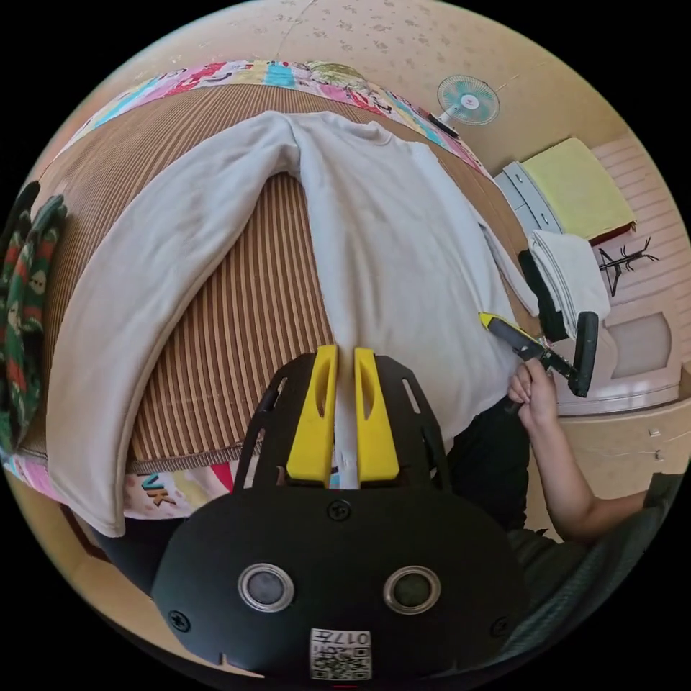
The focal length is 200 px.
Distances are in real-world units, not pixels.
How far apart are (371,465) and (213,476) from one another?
0.147 meters

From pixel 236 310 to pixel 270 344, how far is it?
0.041 metres

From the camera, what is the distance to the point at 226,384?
14.0cm

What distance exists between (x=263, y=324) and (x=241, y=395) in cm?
6.1

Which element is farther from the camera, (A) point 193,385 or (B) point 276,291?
(B) point 276,291

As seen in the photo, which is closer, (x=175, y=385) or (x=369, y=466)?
(x=369, y=466)

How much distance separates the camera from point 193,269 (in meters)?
0.129

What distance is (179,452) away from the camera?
0.112 m

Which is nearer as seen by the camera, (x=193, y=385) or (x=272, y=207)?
(x=193, y=385)

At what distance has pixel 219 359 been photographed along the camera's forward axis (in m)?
0.140

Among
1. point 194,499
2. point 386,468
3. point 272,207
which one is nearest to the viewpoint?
point 386,468

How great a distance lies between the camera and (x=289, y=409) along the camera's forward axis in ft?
0.266

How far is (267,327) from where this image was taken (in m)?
0.161

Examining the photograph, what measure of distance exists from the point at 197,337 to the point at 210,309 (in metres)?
0.026

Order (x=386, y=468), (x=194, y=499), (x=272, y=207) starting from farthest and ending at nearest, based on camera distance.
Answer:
(x=272, y=207), (x=194, y=499), (x=386, y=468)

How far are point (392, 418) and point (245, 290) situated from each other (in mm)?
154

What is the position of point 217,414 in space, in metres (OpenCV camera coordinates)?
(-0.098, 0.048, 0.132)

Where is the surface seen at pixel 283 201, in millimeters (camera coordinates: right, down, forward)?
(-71, -170, 187)

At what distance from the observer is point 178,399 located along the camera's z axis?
12.1 cm

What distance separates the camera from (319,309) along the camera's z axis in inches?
7.33

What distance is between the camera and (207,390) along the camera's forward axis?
133 mm

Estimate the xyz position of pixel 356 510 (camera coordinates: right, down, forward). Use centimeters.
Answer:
(0.3, 4.3, 4.5)
